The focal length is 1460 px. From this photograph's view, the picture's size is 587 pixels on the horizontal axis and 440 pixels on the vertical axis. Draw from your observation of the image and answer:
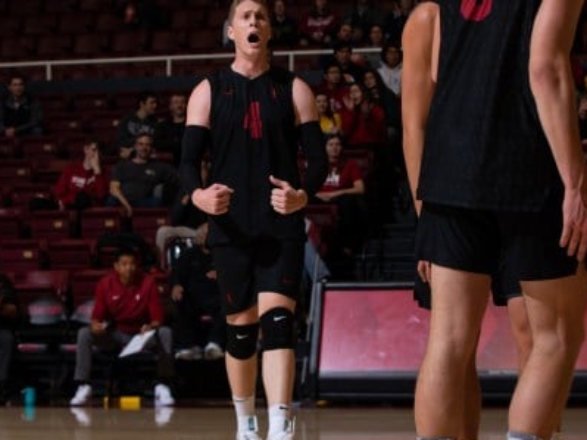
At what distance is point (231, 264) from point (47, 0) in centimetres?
1443

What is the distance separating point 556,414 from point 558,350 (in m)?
0.20

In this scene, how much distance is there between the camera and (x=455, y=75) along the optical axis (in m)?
3.91

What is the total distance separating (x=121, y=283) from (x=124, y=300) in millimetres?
156

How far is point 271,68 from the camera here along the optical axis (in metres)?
6.30

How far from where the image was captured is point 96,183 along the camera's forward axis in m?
14.4

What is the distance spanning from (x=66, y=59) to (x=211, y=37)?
1951 mm

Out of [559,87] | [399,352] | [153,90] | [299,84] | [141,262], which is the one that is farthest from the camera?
[153,90]

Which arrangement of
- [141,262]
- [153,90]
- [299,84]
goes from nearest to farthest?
[299,84] → [141,262] → [153,90]

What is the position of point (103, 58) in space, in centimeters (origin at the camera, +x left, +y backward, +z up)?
(238, -1820, 203)

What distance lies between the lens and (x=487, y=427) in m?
8.68

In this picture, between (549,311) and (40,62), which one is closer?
(549,311)

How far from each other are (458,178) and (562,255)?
1.12ft

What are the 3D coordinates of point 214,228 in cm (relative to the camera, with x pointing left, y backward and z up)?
(33, -610, -4)

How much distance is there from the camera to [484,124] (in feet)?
12.6

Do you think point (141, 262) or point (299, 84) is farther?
point (141, 262)

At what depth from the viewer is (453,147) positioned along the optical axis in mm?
3853

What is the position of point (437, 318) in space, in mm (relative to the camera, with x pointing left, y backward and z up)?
(-378, -3872, -259)

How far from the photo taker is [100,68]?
59.5ft

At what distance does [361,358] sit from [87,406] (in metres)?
2.15

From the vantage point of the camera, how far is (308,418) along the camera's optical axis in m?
9.37

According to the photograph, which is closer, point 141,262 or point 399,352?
point 399,352

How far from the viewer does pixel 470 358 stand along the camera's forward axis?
4040 millimetres
